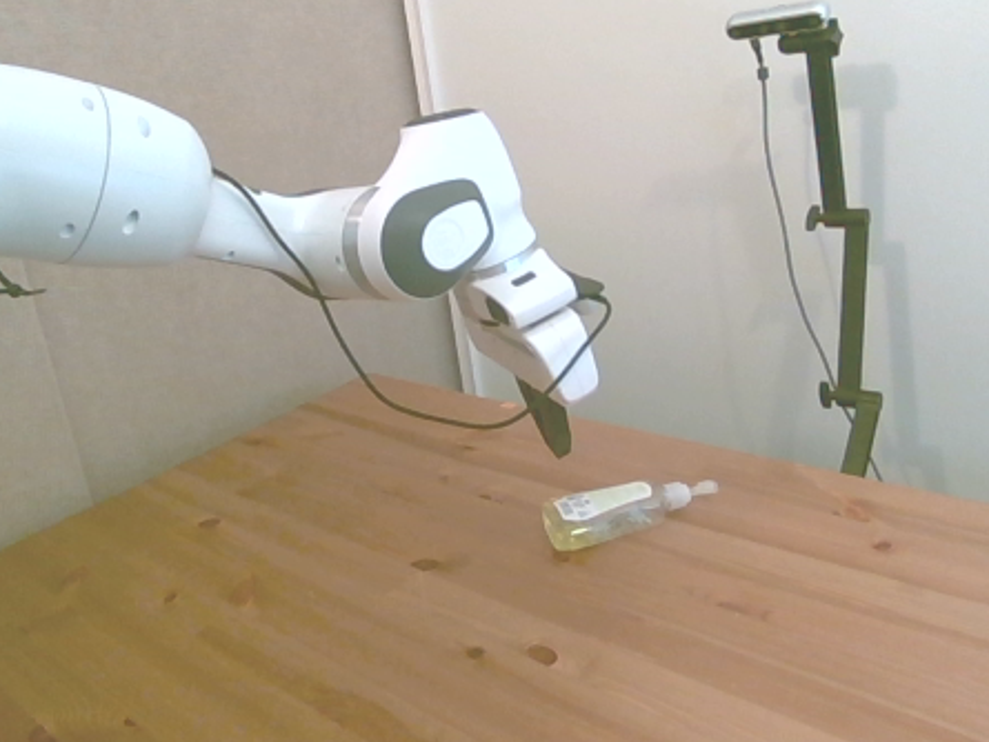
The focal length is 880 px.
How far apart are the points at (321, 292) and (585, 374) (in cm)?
23.3
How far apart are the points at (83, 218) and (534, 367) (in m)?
0.395
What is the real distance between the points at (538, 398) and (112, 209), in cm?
43.6
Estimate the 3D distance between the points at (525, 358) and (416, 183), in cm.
19.3
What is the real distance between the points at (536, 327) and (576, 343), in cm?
3.6
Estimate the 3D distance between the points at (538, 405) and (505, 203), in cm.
20.4
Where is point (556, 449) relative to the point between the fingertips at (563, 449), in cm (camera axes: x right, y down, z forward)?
-0.7, -0.3, -1.4
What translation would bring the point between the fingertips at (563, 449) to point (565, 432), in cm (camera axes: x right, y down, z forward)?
0.1, -2.0, -1.6
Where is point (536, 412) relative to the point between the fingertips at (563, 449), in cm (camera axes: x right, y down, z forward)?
-2.7, -3.9, -1.8
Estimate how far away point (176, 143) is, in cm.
52.1
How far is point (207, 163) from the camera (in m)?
0.547
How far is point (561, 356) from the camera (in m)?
0.724
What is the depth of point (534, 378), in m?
0.778
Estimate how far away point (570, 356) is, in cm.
72.6
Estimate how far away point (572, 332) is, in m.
0.728
